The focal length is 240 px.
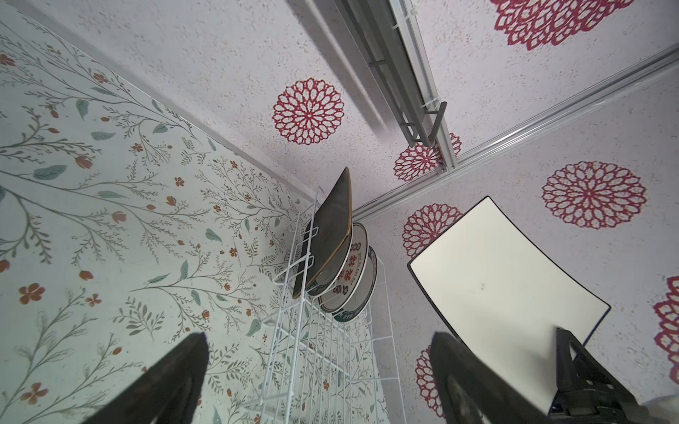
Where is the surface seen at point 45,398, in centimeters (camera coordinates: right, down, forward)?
(-23.3, 15.1, 20.2)

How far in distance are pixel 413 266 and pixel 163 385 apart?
13.58 inches

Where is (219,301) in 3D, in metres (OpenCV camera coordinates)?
(-0.155, 0.131, 0.368)

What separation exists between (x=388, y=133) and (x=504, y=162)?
385mm

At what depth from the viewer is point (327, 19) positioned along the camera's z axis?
41.7 centimetres

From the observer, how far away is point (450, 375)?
86 millimetres

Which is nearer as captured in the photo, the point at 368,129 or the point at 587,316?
the point at 587,316

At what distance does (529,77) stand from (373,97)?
1.257ft

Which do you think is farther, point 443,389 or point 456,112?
point 456,112

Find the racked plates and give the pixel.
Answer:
[349,271]

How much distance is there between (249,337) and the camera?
38.4 cm

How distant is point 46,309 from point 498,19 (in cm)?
77.3

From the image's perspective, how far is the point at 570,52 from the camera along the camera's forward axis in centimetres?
53.7

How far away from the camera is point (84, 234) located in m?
0.27

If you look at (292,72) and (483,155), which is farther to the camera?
(483,155)

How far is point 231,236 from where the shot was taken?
439 millimetres

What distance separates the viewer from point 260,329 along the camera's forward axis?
40.7 centimetres

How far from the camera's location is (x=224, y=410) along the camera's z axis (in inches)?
12.29
